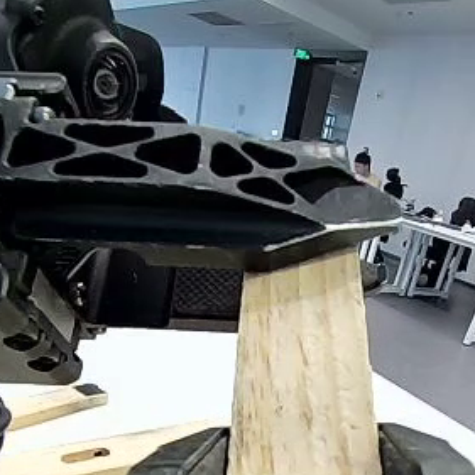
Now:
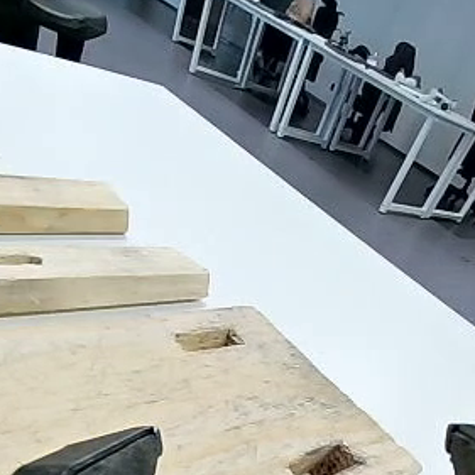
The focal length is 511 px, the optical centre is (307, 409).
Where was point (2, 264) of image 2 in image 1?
out of view
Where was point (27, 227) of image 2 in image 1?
hidden
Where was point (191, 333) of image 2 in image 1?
out of view
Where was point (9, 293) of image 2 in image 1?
out of view
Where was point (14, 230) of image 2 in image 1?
out of view
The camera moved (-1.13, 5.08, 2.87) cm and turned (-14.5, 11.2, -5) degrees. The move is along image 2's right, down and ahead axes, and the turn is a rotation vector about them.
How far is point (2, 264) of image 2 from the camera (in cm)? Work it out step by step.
Match in image 1: out of view, so can't triangulate
Estimated depth ~ 24.0 cm
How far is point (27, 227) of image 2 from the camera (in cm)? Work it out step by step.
Match in image 1: hidden, so can't triangulate
Estimated depth ~ 29.7 cm
